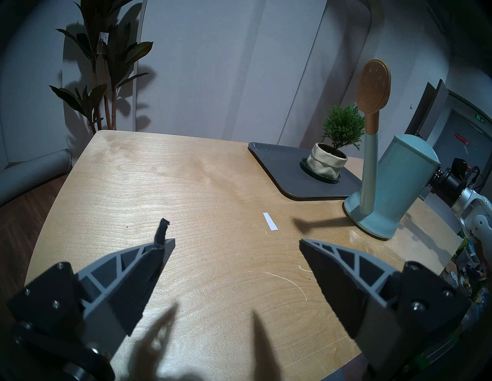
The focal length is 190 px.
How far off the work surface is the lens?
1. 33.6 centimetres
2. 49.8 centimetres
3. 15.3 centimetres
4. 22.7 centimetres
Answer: 4
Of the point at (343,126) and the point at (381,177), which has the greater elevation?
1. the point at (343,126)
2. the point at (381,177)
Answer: 1
